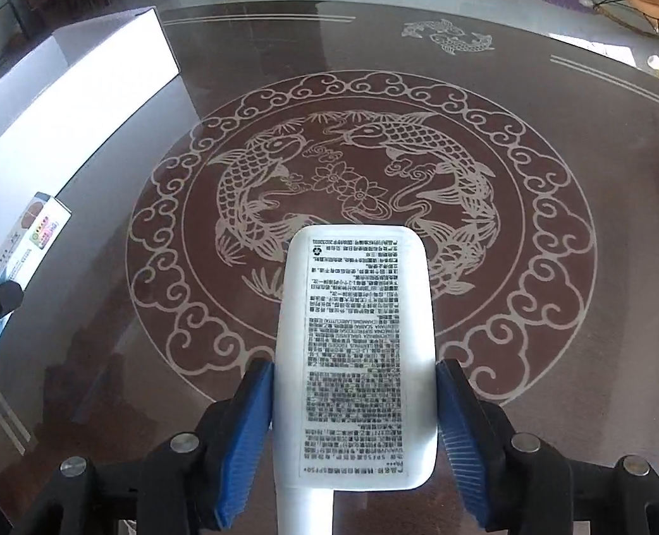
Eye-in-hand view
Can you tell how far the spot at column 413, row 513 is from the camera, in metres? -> 0.164
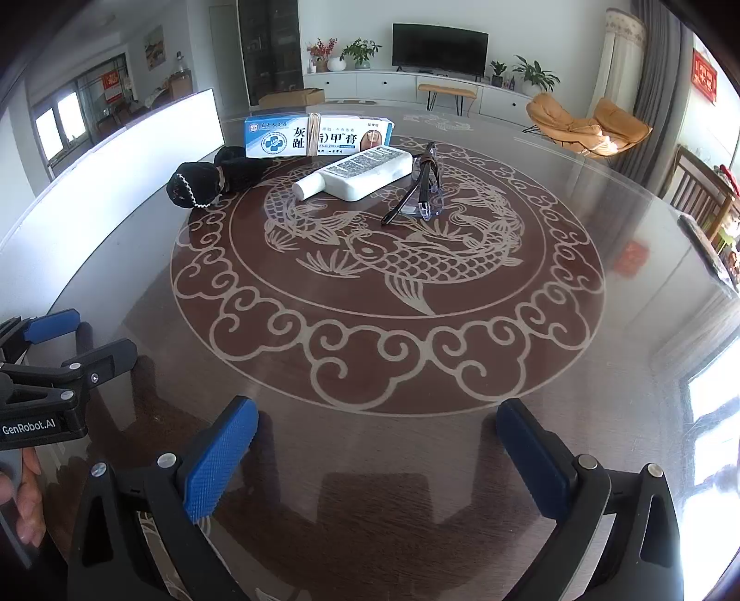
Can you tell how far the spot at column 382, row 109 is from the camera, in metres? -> 0.413
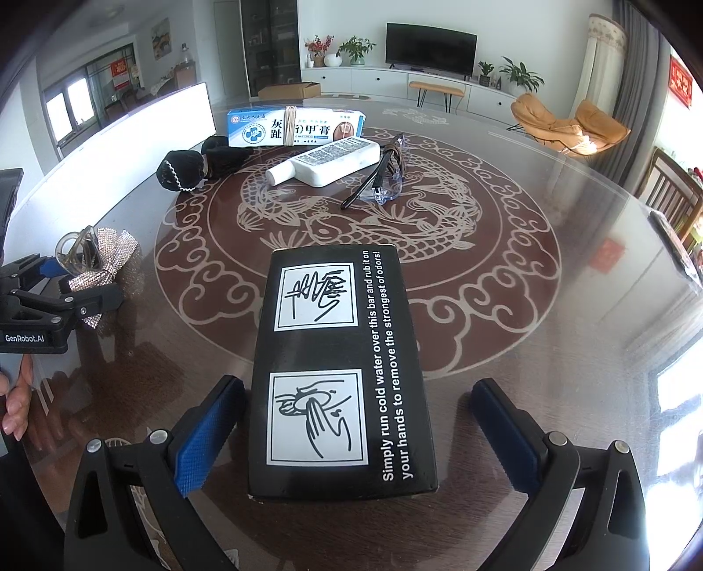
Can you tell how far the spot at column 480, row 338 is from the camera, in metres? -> 0.129
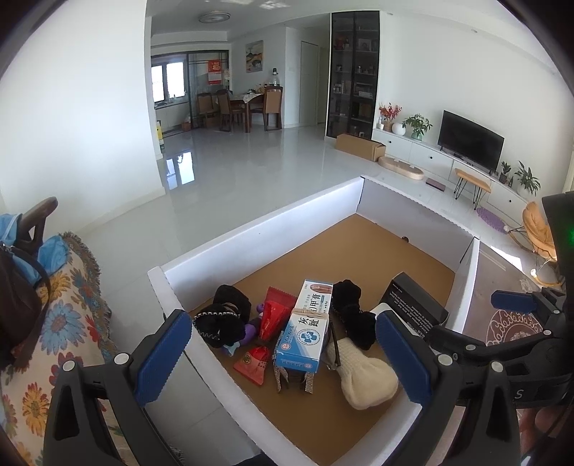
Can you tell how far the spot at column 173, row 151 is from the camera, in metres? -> 2.926
